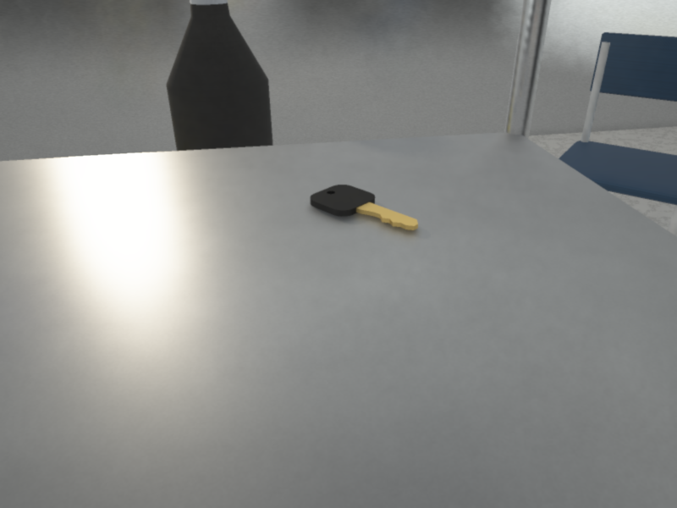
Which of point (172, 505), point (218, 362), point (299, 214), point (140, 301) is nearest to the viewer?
point (172, 505)

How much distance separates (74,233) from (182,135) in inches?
10.10

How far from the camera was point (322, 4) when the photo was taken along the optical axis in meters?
3.076

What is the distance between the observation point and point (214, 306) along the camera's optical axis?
180 millimetres

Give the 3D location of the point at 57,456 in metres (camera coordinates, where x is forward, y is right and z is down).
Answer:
(0.127, -0.066, 0.047)

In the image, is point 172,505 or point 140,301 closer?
point 172,505

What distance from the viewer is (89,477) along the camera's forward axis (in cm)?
12.2

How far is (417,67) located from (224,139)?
311.7cm

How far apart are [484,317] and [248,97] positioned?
33.9cm

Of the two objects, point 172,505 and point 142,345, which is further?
point 142,345

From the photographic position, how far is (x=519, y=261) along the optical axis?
0.668 feet

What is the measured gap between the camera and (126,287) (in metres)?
0.190

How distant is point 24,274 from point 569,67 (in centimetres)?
385.9

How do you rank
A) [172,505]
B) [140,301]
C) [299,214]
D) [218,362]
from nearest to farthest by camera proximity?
[172,505] → [218,362] → [140,301] → [299,214]

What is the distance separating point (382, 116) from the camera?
3447 millimetres

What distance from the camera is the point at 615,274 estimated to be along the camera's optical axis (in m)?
0.195

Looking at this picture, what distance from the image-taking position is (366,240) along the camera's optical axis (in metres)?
0.220

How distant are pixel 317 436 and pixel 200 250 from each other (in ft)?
0.349

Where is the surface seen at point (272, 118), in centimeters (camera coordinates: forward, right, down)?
(334.0, -40.4, -83.1)

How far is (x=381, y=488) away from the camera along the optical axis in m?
0.118

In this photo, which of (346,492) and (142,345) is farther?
(142,345)

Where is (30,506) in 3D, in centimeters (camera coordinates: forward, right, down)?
(11.5, -6.5, 5.4)

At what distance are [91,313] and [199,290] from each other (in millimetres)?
35
